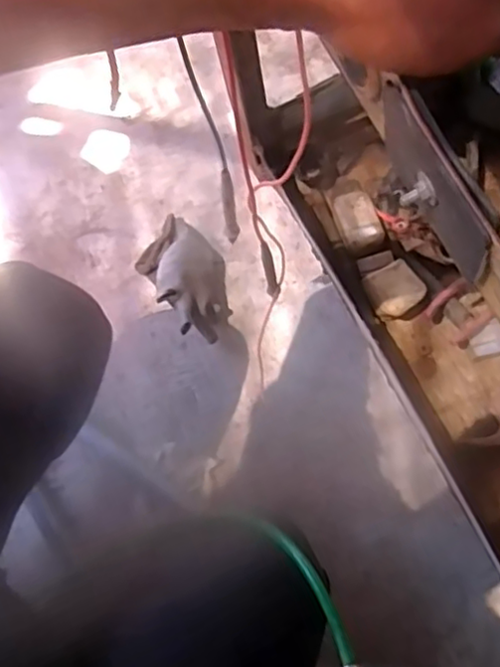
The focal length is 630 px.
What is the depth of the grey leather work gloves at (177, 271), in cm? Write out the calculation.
Endpoints: (145, 249), (217, 340)
Physical span ≈ 13.9 cm
Span in pixels = √((217 − 145)² + (340 − 249)²) = 116 px
Distance = focal length × physical span / span in pixels = 630 × 13.9 / 116 = 75.5 cm
